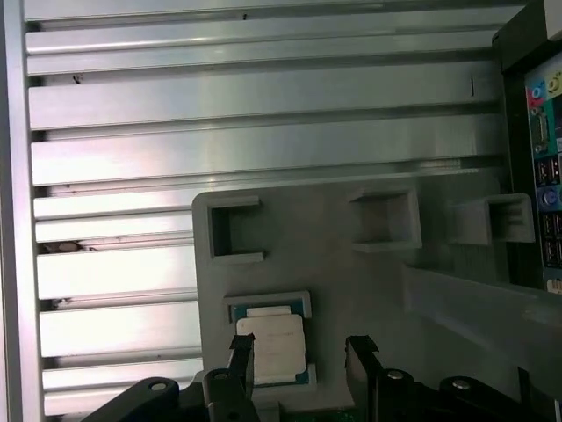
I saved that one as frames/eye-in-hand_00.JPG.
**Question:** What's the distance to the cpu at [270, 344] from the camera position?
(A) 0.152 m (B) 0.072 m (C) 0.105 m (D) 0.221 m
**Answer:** (D)

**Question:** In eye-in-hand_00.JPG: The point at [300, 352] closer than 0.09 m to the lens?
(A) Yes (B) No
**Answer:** (B)

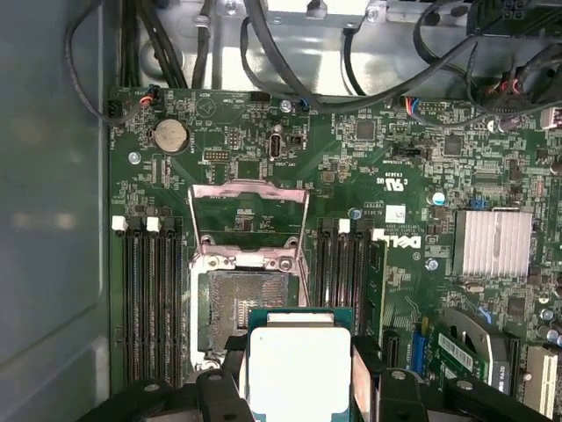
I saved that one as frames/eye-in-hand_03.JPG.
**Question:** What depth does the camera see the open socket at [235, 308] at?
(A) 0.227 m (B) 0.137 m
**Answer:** (A)

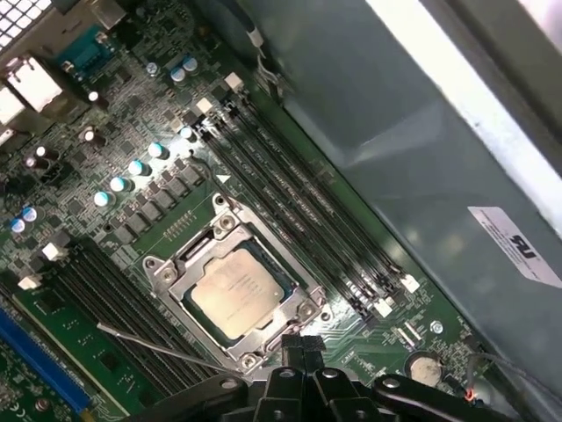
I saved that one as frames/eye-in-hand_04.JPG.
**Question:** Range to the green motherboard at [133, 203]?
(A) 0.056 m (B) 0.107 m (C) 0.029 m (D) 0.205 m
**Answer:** (D)

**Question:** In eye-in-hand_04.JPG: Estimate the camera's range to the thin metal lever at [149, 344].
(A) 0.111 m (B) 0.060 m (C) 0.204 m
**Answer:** (C)

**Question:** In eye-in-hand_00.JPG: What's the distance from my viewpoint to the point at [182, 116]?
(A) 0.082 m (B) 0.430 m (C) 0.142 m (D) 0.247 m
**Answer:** (D)

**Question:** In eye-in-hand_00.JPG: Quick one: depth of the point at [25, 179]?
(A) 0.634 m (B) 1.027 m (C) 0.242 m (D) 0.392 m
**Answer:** (C)

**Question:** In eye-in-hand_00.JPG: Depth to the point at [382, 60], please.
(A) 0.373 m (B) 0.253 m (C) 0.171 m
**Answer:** (B)

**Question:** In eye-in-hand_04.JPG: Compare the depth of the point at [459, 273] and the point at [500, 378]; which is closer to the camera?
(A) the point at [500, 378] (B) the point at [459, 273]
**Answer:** (B)

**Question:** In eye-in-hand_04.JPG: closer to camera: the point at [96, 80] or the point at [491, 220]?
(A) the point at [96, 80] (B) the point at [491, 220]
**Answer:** (B)

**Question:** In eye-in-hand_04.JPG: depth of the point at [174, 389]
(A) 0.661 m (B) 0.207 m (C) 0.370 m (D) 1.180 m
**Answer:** (B)

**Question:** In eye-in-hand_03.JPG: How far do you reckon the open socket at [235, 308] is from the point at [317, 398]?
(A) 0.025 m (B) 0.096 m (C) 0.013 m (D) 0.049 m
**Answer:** (B)

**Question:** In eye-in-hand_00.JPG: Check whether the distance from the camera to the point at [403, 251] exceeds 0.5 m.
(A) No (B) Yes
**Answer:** (A)

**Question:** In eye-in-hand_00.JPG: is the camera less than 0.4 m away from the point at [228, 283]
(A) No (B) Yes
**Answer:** (B)

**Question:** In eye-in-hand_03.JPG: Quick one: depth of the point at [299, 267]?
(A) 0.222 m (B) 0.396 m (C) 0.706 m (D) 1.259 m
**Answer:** (A)

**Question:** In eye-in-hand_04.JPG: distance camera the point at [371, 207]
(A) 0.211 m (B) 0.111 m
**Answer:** (A)

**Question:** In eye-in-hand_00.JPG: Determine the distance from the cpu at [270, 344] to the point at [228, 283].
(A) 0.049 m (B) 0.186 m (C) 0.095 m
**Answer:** (A)

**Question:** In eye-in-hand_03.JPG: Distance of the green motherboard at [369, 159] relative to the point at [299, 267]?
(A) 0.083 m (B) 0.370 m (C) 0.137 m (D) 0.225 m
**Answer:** (A)

